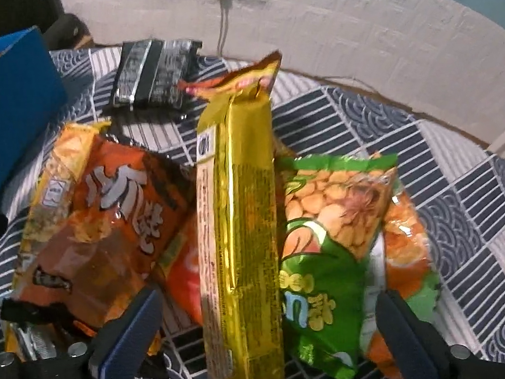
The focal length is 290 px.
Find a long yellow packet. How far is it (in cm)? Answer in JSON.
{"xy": [235, 184], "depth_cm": 13.5}
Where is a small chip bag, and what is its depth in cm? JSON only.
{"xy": [335, 198], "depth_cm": 14.6}
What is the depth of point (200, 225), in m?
0.146
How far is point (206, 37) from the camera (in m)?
0.738
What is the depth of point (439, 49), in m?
0.538
